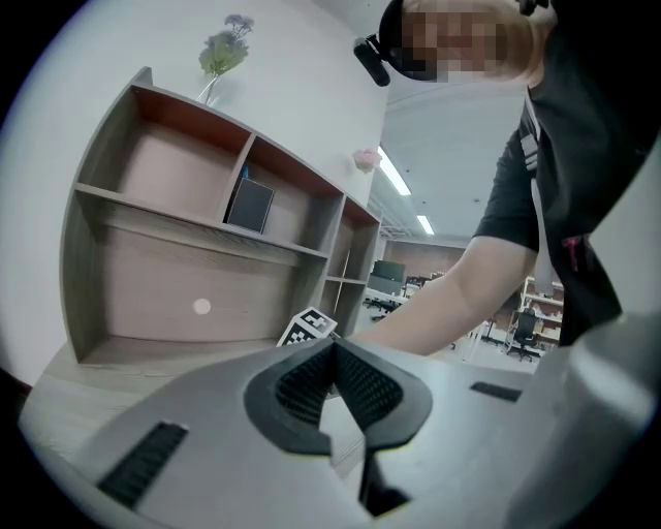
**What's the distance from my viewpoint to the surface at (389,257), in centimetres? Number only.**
457.7

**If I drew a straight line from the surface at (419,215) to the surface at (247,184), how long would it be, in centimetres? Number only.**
337.8

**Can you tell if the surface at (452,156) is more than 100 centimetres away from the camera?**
yes

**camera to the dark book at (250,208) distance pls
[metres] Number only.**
0.323

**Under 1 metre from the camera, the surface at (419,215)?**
no

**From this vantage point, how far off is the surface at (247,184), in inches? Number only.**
12.6

